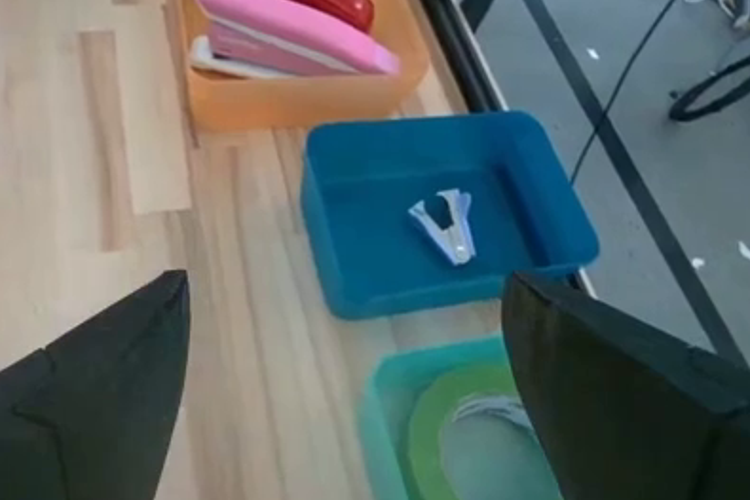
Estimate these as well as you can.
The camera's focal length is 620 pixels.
1. Which way — right or left — should the gripper move to back off from the pink stapler?
Right
2. Considering only the image, should the green tape roll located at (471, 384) be slid left or right to align with the gripper?
Left
3. In the image, does the blue bin located at (378, 164) appear to the left of the gripper?
No
4. Direction in the image for moving the blue bin located at (378, 164) to the green tape roll? Answer up or down.
Down
5. Within the camera frame, is the pink stapler situated up or down from the green tape roll?
Up
